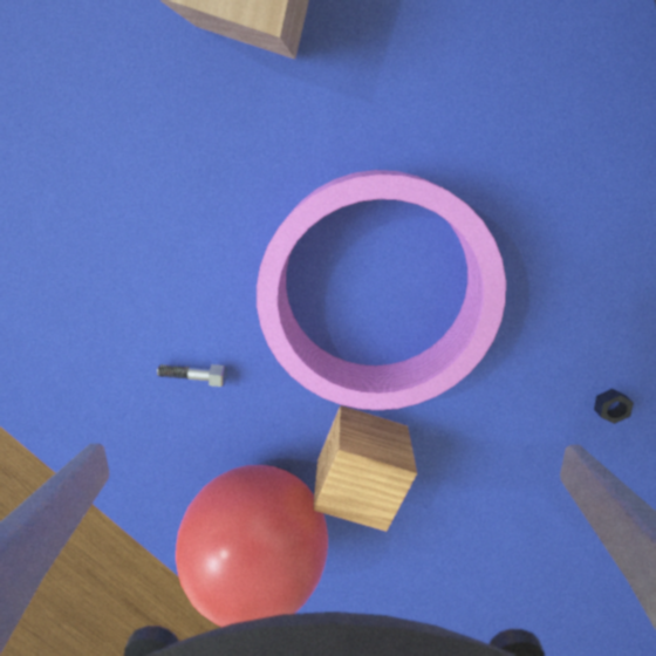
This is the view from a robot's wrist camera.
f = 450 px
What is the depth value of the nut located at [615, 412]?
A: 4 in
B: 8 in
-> B: 8 in
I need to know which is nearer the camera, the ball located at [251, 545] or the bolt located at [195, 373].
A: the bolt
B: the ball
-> B: the ball
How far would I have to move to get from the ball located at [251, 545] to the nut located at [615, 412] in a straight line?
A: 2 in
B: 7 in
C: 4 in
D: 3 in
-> B: 7 in
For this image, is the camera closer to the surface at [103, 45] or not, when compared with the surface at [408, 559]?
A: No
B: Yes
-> B: Yes
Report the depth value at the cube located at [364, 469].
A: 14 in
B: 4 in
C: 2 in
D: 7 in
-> D: 7 in
